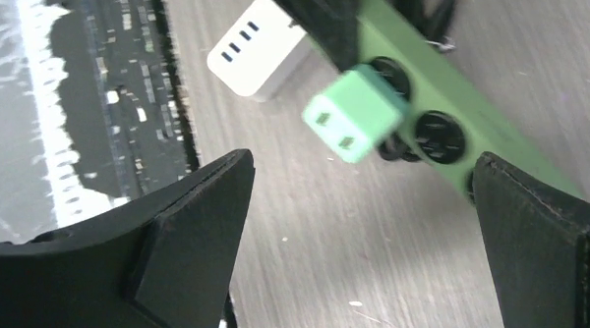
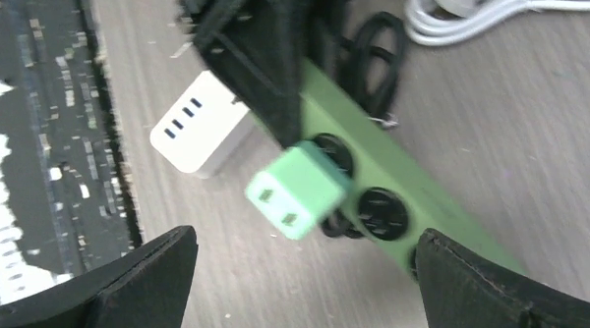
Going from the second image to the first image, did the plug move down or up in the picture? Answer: up
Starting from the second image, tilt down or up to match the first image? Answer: down
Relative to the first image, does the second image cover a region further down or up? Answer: up
